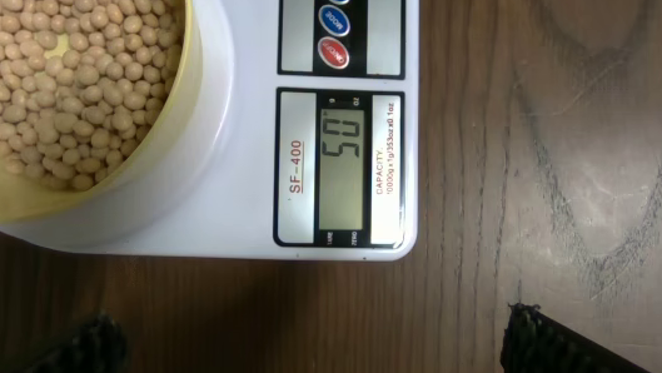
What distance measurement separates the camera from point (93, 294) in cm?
19.1

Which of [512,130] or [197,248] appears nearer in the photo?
[197,248]

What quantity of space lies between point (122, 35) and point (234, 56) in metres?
0.044

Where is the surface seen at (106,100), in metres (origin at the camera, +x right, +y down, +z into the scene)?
(-0.081, -0.031, 0.144)

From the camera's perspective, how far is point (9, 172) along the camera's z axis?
14.0 centimetres

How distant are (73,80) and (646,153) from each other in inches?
9.65

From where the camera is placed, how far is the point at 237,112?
0.572 feet

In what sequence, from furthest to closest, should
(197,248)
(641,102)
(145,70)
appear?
1. (641,102)
2. (197,248)
3. (145,70)

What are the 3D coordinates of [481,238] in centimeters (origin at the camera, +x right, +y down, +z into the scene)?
(6.9, 2.4, 18.9)

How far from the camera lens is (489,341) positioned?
0.186 metres

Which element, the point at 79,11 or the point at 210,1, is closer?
the point at 79,11

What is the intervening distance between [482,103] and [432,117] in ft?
0.080

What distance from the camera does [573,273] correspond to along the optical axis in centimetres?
18.7

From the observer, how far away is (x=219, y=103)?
166 millimetres

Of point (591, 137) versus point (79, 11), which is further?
point (591, 137)

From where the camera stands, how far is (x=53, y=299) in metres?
0.192

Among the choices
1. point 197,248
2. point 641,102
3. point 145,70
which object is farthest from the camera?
point 641,102

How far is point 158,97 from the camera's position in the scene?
0.489 ft

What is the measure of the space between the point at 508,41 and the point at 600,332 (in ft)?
0.459

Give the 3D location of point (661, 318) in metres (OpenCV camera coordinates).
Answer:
(0.147, 0.059, 0.184)

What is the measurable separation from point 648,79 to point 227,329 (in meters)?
0.229

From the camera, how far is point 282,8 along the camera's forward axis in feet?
0.590

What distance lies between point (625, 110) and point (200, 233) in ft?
0.658
